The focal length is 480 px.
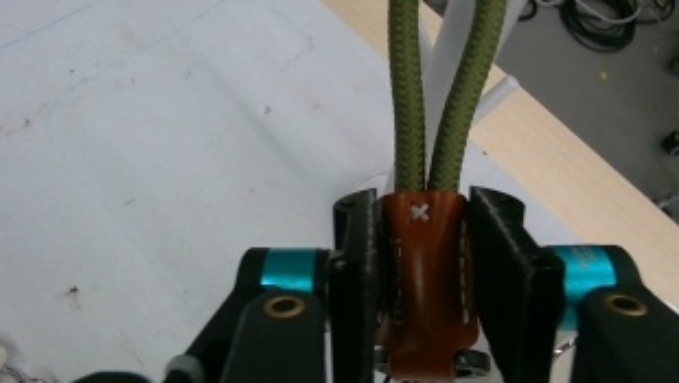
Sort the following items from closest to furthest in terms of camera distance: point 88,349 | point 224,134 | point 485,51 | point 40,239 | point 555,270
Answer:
point 555,270
point 485,51
point 88,349
point 40,239
point 224,134

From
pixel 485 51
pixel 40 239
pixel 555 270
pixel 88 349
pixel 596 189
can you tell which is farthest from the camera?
pixel 596 189

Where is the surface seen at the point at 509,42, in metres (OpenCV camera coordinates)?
(0.438, -0.383, 1.210)

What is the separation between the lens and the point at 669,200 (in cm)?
96.2

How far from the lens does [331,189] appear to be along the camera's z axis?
0.302m

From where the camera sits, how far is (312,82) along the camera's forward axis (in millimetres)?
335

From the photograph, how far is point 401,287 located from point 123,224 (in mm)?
231

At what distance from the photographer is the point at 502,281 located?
8.1 cm

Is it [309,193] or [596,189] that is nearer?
[309,193]

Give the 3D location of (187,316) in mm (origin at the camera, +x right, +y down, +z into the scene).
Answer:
(-82, 68, 262)

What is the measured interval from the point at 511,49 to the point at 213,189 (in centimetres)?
110.4

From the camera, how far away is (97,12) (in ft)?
1.137

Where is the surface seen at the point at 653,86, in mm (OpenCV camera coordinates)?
(816, -274, 1183)

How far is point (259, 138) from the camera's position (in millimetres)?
313

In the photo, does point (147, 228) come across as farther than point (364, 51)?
No

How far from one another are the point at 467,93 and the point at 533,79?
1190 millimetres

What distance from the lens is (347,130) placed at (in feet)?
1.053

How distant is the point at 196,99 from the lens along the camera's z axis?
322mm

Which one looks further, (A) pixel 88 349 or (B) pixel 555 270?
(A) pixel 88 349

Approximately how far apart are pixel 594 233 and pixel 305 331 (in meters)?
0.314

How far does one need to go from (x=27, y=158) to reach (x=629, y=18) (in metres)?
1.425

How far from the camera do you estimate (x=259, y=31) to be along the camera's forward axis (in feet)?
1.152

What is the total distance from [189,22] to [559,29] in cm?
117.2
